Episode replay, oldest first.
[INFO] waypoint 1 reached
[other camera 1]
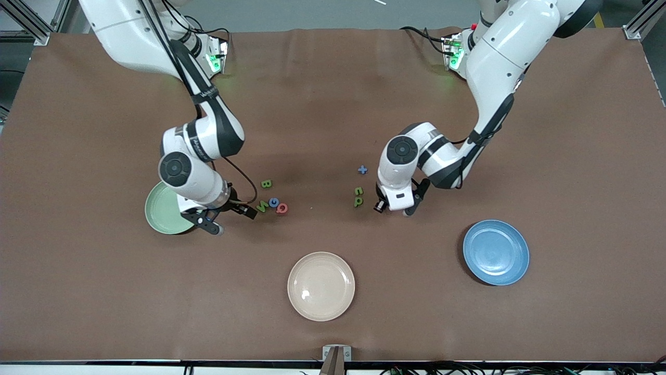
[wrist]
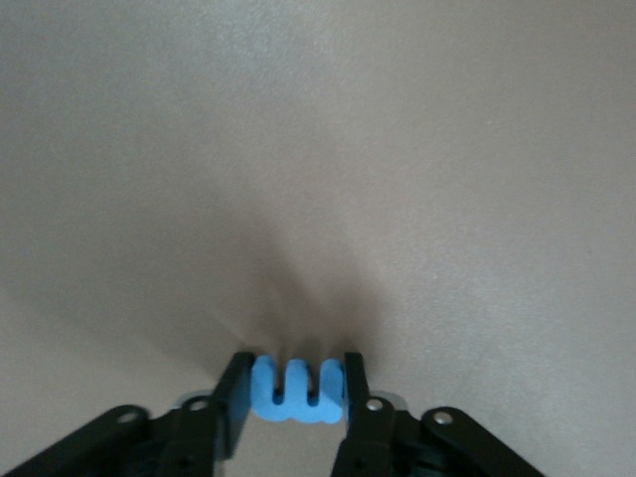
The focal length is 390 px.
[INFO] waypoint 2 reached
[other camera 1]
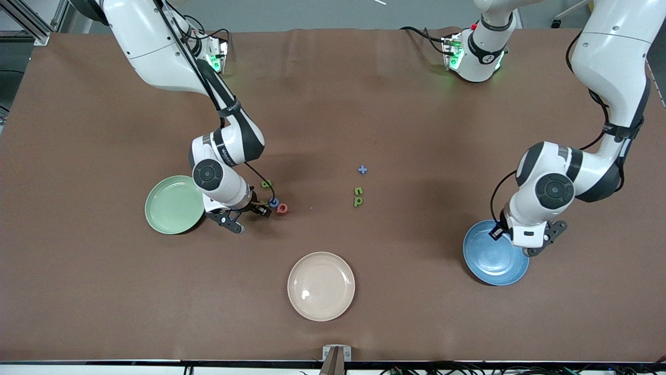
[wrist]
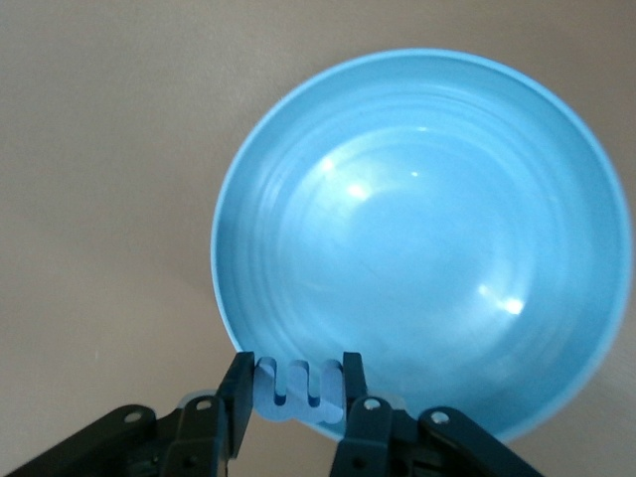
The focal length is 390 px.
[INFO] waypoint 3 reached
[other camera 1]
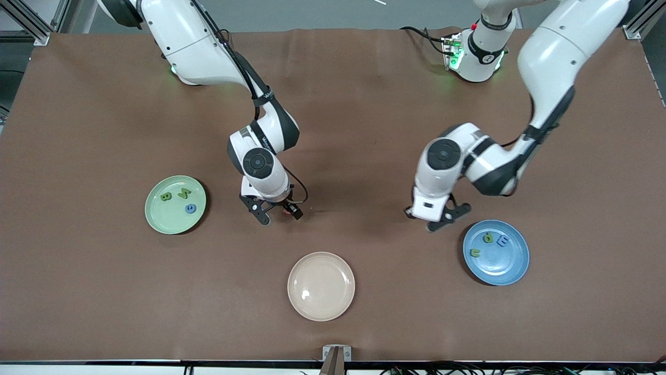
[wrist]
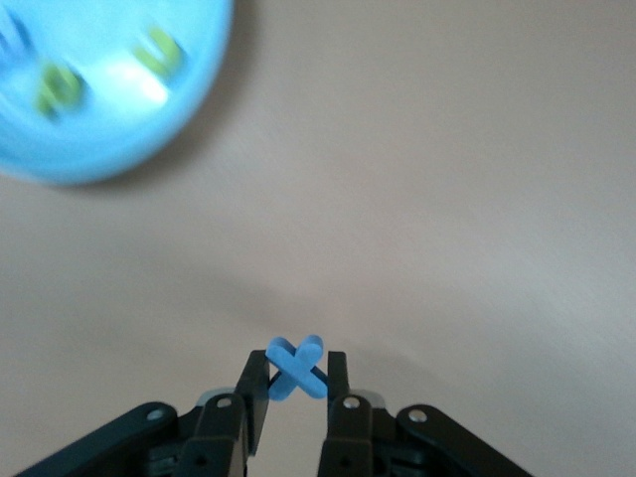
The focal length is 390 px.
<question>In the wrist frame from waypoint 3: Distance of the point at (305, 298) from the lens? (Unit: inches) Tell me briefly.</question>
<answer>The camera is 8.9 inches from the point at (305, 298).</answer>
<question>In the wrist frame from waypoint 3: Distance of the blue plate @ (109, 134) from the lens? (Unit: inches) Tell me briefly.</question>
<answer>About 8.8 inches.</answer>
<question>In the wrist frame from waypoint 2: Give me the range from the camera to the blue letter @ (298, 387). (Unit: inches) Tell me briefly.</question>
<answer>5.7 inches or so.</answer>
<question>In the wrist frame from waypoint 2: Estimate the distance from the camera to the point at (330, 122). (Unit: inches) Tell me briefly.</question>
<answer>About 7.8 inches.</answer>
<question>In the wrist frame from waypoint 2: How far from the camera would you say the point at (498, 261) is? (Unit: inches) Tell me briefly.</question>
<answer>It's roughly 7.9 inches from the lens.</answer>
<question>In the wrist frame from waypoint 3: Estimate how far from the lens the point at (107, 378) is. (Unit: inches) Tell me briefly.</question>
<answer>Roughly 9.4 inches.</answer>
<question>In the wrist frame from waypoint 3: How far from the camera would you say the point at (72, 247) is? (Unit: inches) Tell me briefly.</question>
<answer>Estimated at 9.3 inches.</answer>
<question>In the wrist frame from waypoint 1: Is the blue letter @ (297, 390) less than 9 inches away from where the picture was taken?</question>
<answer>yes</answer>
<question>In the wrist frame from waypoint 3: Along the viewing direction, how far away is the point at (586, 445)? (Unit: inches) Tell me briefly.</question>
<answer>Maybe 8.6 inches.</answer>
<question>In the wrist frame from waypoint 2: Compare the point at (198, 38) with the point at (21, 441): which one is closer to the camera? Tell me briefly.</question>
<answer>The point at (198, 38) is closest.</answer>
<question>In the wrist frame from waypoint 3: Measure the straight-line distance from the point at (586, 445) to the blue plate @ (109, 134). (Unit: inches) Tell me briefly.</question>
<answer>Somewhere around 12.9 inches.</answer>
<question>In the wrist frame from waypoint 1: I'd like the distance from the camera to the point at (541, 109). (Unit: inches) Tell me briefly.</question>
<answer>I'd say 5.5 inches.</answer>
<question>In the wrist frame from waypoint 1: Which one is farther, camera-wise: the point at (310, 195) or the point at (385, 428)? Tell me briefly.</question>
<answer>The point at (310, 195) is more distant.</answer>
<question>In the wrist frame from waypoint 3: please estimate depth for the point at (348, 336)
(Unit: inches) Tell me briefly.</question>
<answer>Roughly 8.9 inches from the viewpoint.</answer>
